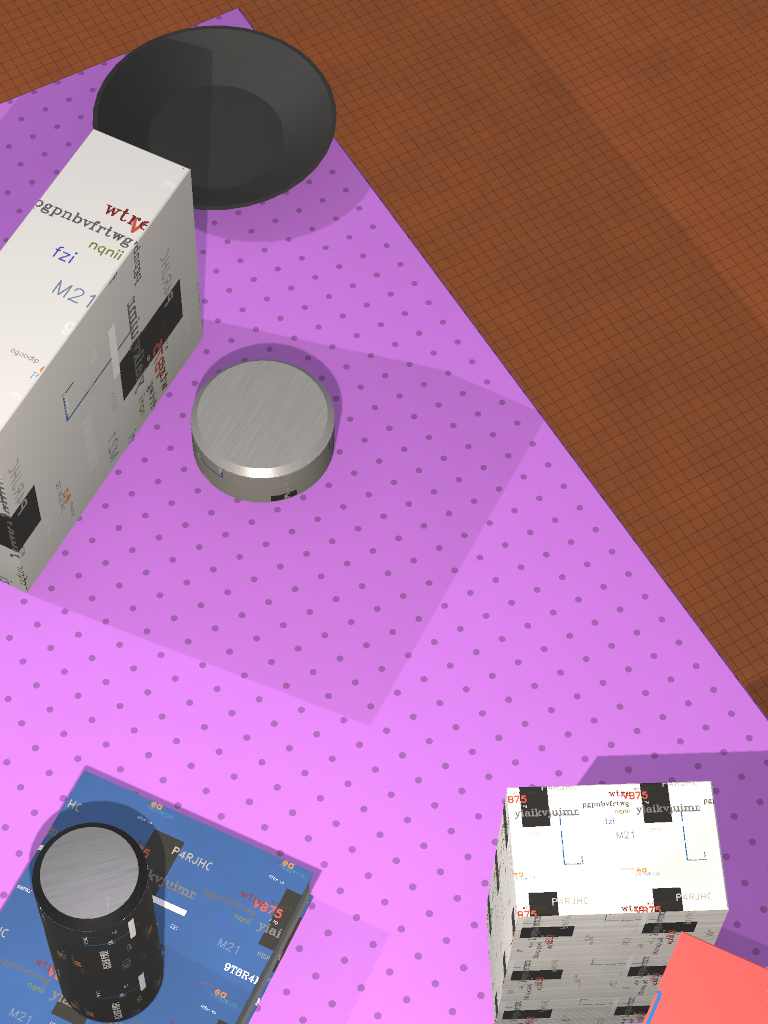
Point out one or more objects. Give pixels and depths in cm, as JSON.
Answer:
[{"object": "can", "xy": [99, 921], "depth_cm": 101.4}]

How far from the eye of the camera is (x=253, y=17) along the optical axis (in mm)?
2411

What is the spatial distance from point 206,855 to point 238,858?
0.02 metres

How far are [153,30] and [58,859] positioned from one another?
5.020ft

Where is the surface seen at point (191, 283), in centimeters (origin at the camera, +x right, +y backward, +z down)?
(-11.4, -133.1, -13.6)

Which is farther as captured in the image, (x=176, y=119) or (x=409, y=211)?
(x=409, y=211)

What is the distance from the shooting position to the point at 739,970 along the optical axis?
974 mm

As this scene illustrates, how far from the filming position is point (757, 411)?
84.94 inches

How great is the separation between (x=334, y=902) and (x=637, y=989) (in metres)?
0.17

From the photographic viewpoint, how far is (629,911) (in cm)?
103.2

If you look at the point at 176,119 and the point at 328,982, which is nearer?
the point at 328,982

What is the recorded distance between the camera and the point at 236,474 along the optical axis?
4.271 ft

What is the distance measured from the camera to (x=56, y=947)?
1051 mm

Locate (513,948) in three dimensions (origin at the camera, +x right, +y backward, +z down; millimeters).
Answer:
(62, -1064, 207)

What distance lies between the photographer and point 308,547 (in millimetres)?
1313

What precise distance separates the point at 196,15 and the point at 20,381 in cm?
132.1

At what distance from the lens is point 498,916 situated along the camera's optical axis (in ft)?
3.69
